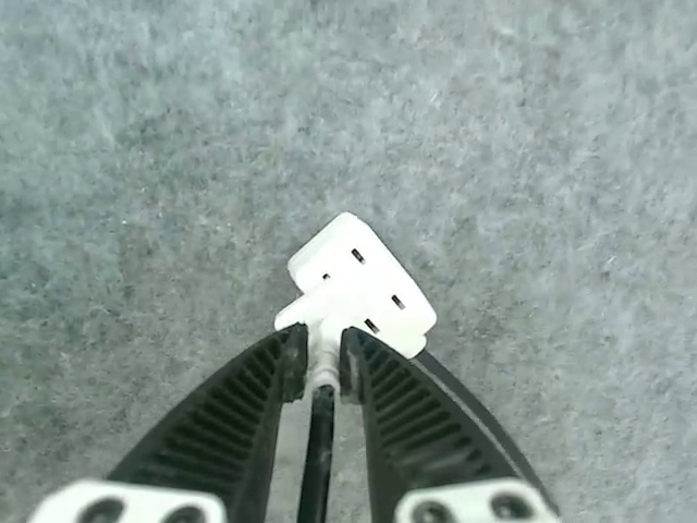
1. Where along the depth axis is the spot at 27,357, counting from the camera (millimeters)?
171
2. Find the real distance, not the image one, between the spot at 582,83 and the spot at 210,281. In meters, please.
0.144
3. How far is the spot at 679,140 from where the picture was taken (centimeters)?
17.9
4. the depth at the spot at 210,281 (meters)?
0.172
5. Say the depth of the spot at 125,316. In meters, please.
0.172
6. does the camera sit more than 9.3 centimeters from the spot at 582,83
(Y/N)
Y
